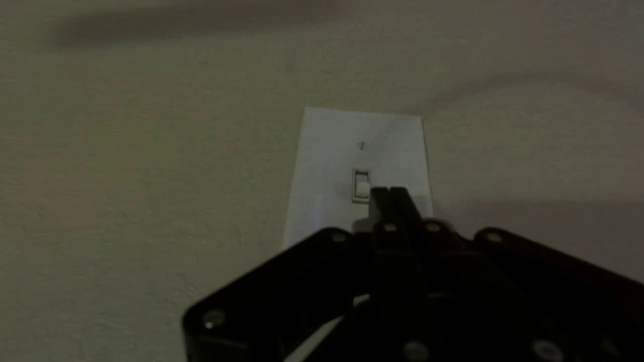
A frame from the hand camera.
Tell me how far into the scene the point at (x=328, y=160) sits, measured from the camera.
9.0 inches

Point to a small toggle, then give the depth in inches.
(x=361, y=186), 8.6 inches

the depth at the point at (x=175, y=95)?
10.1 inches

